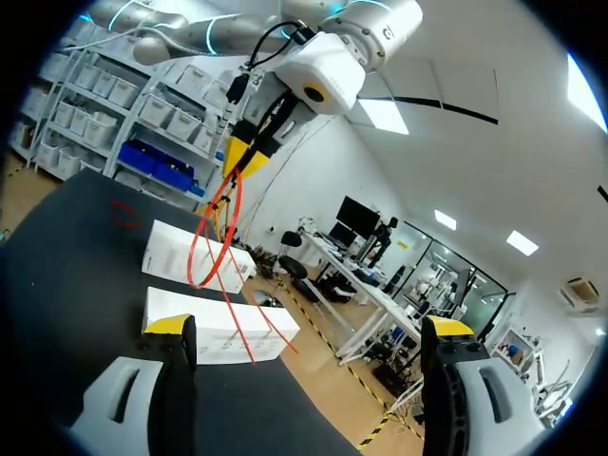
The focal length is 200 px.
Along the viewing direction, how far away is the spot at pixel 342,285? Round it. 325 cm
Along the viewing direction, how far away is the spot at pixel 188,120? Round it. 134 cm
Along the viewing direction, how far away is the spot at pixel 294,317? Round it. 203 cm
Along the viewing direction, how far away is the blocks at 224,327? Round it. 25 cm
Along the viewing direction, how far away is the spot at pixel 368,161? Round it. 374 cm
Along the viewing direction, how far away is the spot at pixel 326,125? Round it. 282 cm
